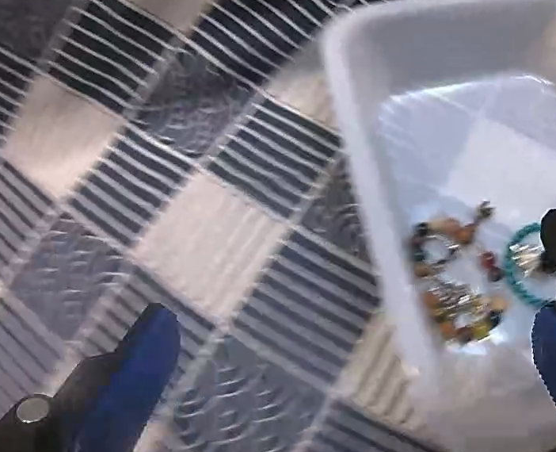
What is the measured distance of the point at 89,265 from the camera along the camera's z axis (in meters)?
0.303

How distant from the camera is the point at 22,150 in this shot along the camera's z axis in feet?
1.089

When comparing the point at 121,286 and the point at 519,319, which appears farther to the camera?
the point at 121,286

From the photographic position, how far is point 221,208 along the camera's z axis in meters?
0.316

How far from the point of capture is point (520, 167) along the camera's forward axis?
0.312 meters

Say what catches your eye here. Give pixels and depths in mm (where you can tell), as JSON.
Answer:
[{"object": "white plastic tray", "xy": [470, 3], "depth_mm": 296}, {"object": "turquoise bead bracelet", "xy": [516, 278]}, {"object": "multicoloured bead bracelet", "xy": [455, 308]}]

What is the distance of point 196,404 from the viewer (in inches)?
10.47

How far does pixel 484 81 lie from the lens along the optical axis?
344 mm

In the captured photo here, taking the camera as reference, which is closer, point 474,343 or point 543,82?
point 474,343

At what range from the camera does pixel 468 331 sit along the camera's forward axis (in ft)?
0.883

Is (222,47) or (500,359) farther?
(222,47)

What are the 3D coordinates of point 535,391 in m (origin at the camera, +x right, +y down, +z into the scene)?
(0.150, 0.104, 0.253)

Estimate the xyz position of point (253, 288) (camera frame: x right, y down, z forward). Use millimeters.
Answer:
(-15, 38, 295)

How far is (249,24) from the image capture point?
310 mm

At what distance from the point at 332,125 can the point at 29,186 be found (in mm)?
228

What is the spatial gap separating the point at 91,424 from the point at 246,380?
0.654 ft

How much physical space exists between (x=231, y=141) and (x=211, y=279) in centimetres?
10.0

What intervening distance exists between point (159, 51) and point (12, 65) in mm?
107
